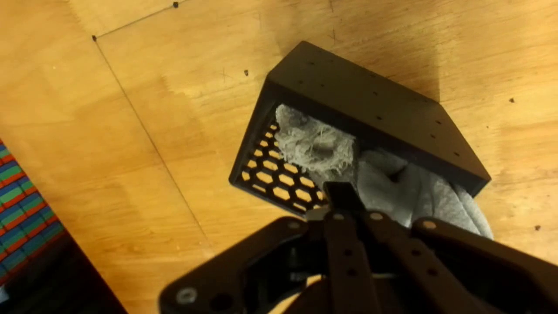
<question>Now determine: point column 176, row 30 or point column 120, row 97, which is farther from the camera?</question>
<answer>point column 120, row 97</answer>
<question>Estimate the real-world distance between point column 176, row 30 and point column 376, row 29. Measure in centimetres. Just the number.</question>
<answer>19</answer>
<question>Say whether point column 337, row 277 is located less than 20 centimetres from the camera that shot this.</question>
<answer>Yes.</answer>
<question>nearer the camera? point column 291, row 227 or point column 376, row 29</question>
<answer>point column 291, row 227</answer>
